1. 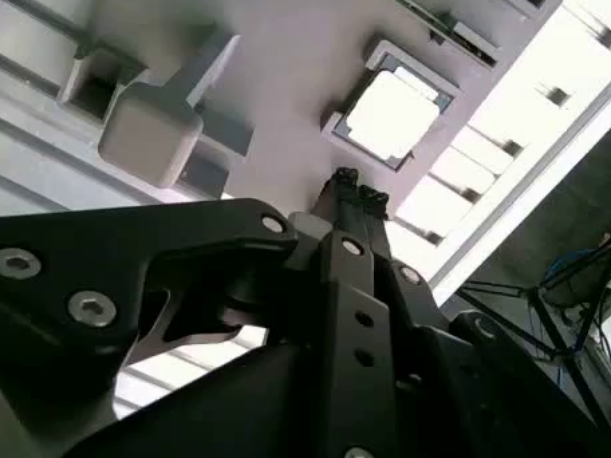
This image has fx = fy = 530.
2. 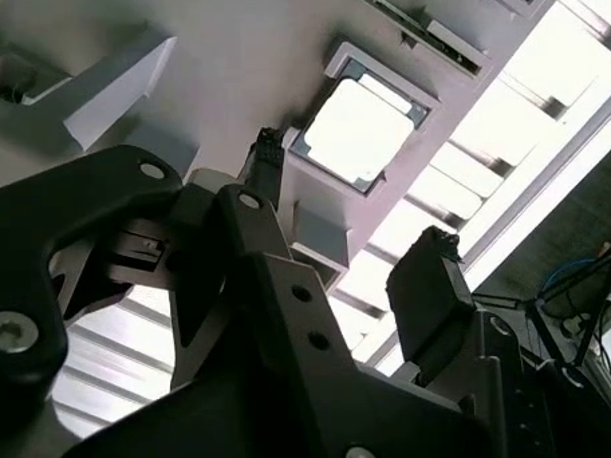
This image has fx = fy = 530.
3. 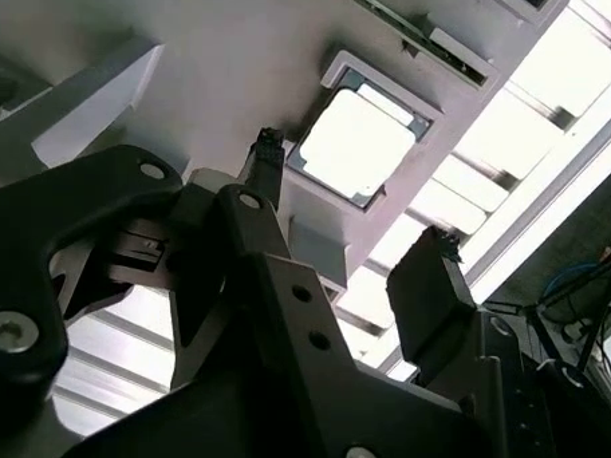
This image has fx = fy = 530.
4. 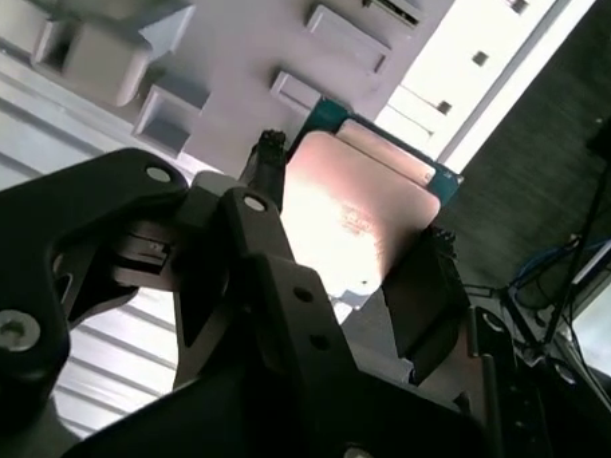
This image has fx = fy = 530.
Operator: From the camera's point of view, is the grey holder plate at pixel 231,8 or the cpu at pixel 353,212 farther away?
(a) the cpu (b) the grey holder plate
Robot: b
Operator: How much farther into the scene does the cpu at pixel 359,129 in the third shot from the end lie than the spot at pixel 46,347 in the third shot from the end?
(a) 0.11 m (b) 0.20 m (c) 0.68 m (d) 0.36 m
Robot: b
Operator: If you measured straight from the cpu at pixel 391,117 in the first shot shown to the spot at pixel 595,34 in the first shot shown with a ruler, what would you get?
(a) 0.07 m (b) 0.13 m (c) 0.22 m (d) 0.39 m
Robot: b
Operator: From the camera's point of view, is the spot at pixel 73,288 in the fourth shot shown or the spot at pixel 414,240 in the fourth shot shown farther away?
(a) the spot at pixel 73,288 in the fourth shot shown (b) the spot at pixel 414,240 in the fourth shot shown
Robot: b
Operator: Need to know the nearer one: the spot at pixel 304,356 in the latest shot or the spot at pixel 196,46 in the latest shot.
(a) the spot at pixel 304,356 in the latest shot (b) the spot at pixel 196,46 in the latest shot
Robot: a
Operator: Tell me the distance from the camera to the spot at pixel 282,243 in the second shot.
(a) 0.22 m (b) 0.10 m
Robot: b
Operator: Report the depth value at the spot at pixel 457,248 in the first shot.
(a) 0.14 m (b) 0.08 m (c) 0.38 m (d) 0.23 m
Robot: c
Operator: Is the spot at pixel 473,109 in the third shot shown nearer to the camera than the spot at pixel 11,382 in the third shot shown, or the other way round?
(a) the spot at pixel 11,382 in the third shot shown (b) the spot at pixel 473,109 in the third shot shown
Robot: a
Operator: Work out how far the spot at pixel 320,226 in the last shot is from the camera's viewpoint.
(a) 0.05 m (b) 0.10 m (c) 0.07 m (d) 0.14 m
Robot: d
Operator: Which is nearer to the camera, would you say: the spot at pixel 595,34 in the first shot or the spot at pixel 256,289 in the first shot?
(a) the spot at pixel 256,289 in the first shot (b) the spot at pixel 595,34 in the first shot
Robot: a
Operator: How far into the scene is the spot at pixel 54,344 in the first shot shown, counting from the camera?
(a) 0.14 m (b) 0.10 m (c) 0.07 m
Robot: c
